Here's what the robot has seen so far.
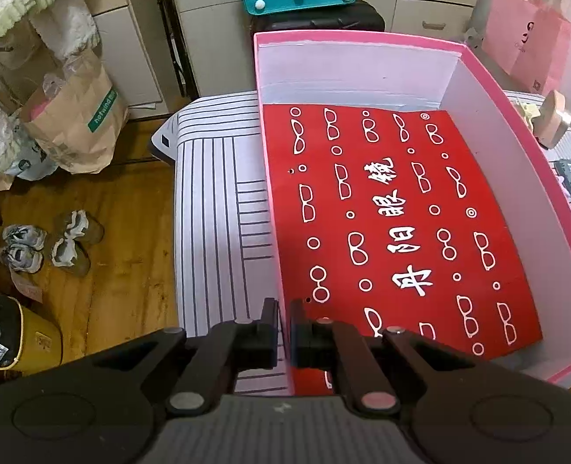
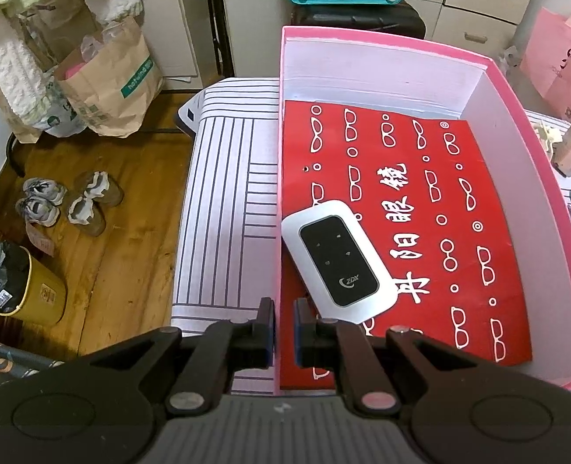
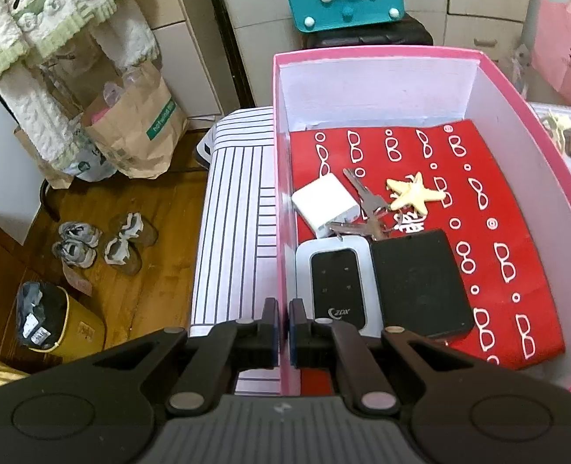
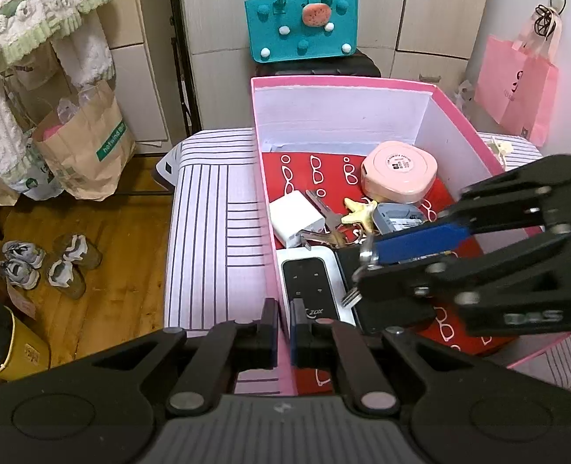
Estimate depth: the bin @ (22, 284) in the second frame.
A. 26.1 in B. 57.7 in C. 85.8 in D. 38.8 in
A. 26.1 in
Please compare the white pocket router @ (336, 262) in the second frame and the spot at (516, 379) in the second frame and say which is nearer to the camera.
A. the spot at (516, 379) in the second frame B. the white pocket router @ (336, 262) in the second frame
A. the spot at (516, 379) in the second frame
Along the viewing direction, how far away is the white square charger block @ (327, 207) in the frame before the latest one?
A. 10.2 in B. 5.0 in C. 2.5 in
A. 10.2 in
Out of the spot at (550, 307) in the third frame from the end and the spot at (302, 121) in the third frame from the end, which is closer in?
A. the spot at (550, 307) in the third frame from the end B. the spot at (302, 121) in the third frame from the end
A. the spot at (550, 307) in the third frame from the end
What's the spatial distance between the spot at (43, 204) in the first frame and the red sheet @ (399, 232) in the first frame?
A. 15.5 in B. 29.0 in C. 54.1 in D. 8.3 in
C. 54.1 in
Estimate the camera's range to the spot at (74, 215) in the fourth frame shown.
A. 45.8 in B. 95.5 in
A. 45.8 in
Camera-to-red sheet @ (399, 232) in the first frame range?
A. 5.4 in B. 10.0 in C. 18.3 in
B. 10.0 in
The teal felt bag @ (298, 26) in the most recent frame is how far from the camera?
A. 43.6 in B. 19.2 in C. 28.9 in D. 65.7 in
C. 28.9 in
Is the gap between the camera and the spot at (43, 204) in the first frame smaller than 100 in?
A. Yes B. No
A. Yes
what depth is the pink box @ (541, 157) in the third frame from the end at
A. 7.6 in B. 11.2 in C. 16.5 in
A. 7.6 in
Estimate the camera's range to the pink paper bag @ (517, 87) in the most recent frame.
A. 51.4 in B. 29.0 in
B. 29.0 in
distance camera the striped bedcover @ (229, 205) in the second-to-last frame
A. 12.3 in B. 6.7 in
A. 12.3 in
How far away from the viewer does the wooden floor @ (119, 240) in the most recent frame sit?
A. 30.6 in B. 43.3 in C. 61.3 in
B. 43.3 in
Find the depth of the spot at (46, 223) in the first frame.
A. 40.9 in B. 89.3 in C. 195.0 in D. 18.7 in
A. 40.9 in
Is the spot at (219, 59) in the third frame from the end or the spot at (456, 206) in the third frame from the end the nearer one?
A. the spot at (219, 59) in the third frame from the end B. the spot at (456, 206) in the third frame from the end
B. the spot at (456, 206) in the third frame from the end
